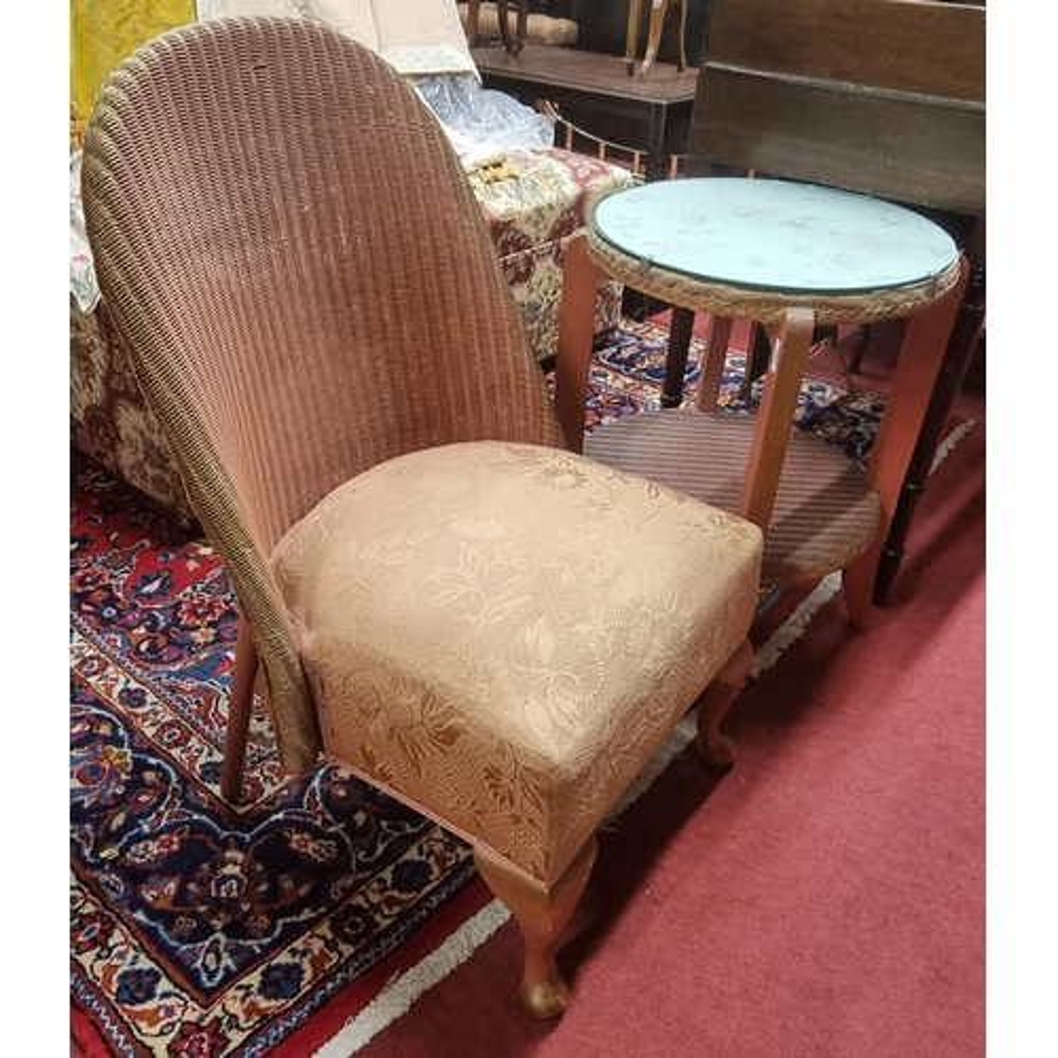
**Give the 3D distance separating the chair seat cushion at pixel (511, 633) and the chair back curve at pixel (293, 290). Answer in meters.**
0.43 metres

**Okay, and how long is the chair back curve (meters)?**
0.74 metres

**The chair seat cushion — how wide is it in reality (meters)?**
0.43 metres

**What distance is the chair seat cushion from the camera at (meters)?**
1.34 metres

